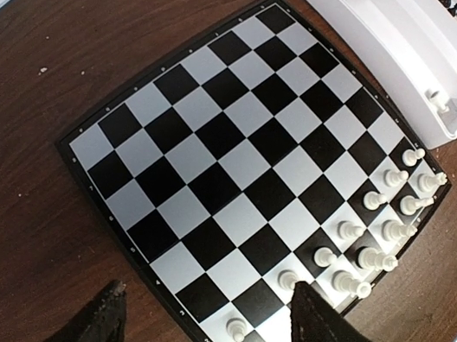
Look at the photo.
L/R offset to the small white nub near (x=374, y=199) from the tips? (Unit: cm) Just the number. Count right as positive. 13.8
I'm aiming for the board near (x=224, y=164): left or right from here? right
Give the lateral move that would center the gripper on the white pawn near (x=345, y=282). (Unit: cm) Just the number. Count right as positive. 10.9
With 4.7 cm more along my pointing direction, would I still be short of the small white nub near (x=374, y=199)? True or false? true
The white pawn near (x=345, y=282): how far in front of the fingers, along the direction the hand points? (Unit: cm) Just the number. 7.2
